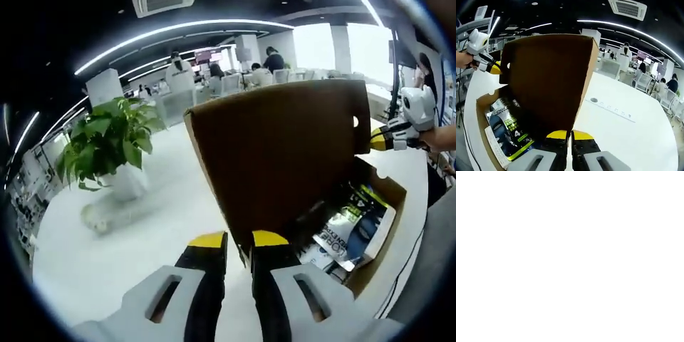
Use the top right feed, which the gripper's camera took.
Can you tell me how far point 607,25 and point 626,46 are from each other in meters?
2.655

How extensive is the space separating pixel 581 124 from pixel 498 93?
0.332 m

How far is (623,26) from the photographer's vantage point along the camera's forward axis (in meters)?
2.488

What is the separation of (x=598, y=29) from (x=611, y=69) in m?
4.393

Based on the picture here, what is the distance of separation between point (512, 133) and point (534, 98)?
0.329ft

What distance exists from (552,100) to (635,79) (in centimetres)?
275.6

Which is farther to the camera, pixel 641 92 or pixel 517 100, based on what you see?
pixel 641 92

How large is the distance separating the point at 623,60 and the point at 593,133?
2.556 m

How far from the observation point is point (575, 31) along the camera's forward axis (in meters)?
5.124

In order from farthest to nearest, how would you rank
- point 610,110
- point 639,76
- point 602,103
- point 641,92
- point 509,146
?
point 639,76 → point 641,92 → point 602,103 → point 610,110 → point 509,146

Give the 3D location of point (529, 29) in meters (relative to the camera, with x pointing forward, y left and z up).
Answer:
(4.976, 3.071, 4.355)

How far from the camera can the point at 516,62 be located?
21.5 centimetres

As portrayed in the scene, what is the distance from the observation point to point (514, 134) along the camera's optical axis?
0.441 feet

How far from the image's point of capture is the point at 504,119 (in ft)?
0.516

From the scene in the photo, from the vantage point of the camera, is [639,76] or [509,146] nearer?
[509,146]

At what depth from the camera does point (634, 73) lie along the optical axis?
2220mm

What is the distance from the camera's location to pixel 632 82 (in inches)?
87.84

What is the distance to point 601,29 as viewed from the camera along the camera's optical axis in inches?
169.79

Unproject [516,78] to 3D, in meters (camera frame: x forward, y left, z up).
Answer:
(0.221, 0.158, 0.022)

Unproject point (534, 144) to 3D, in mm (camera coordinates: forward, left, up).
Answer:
(132, 72, -120)

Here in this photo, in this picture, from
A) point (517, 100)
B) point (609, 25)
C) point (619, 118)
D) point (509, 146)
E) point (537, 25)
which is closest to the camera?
point (509, 146)

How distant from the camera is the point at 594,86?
0.602 m

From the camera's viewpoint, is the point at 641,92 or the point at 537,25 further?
the point at 537,25
